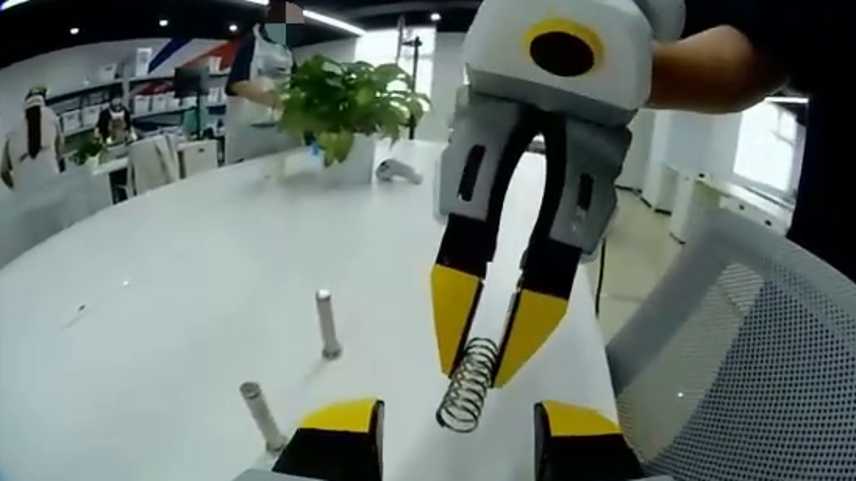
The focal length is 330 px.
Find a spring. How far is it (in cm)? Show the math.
Position in the image: (470, 384)
Edge pixels: (452, 377), (487, 392)
Apparent span = √((487 − 452)² + (392 − 377)²) = 38 px
Real span ≈ 1.6 cm
Distance from the camera = focal length × real span ÷ apparent span = 330 × 1.6 ÷ 38 = 13.9 cm
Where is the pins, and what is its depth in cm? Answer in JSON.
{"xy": [327, 325], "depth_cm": 22.8}
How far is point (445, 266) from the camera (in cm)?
13.5
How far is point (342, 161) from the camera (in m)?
0.71
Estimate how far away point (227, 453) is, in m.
0.14
